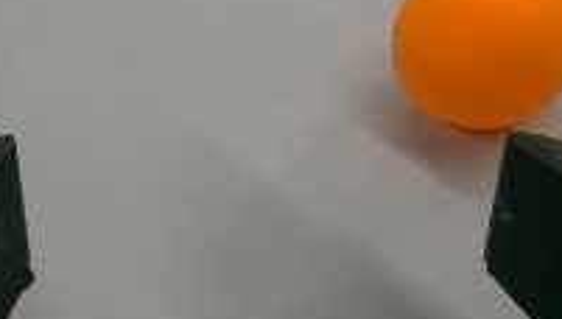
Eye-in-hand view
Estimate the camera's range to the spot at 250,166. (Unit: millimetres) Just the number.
159
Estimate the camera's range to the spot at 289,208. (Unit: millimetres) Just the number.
151
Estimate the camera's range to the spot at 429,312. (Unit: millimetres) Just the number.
134
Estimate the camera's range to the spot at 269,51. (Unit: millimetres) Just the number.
178
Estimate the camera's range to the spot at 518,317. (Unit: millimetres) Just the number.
130
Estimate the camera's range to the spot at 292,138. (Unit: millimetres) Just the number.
162
